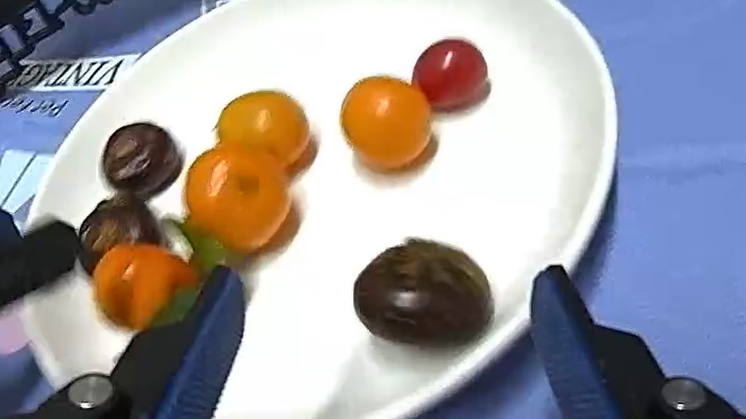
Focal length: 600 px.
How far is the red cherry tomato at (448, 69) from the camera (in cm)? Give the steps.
Physical size ≈ 2.8 cm
Edge pixels: (435, 43), (466, 105)
Size in the image = √((466 − 435)² + (105 − 43)²) = 69 px
Depth = focal length × physical size / size in the image = 600 × 2.8 / 69 = 24.3 cm
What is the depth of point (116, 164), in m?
0.265
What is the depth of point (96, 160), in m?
0.281
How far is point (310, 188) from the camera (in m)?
0.249
